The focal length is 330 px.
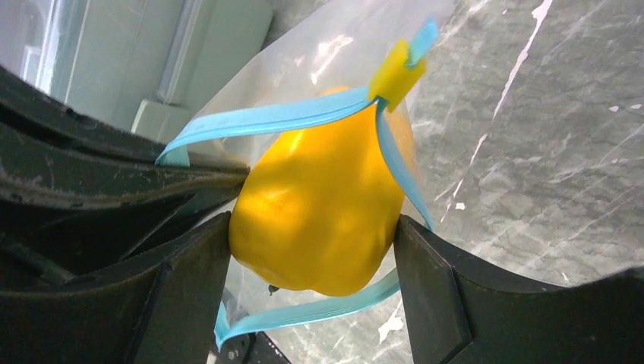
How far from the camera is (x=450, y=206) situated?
11.12 inches

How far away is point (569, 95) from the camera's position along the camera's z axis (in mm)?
235

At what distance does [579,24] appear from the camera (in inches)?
9.22

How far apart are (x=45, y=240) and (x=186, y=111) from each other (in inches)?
12.98

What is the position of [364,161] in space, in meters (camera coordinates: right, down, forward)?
(0.014, -0.007, 0.129)

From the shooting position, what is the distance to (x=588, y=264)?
22.3cm

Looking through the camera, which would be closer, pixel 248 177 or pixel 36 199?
pixel 36 199

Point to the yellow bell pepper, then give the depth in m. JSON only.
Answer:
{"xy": [319, 212], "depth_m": 0.125}

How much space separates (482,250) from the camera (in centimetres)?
26.5

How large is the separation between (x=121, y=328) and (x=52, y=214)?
4.9 centimetres

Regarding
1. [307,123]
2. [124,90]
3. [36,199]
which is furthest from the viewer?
[124,90]

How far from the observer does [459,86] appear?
11.18 inches

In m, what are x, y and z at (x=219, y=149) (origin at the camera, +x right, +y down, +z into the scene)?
(-0.051, -0.015, 0.156)

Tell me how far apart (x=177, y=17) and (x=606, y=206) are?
1.383 feet

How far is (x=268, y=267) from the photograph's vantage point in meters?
0.13

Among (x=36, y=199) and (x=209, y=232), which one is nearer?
(x=36, y=199)

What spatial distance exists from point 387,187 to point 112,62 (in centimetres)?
34.6

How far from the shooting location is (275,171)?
125mm
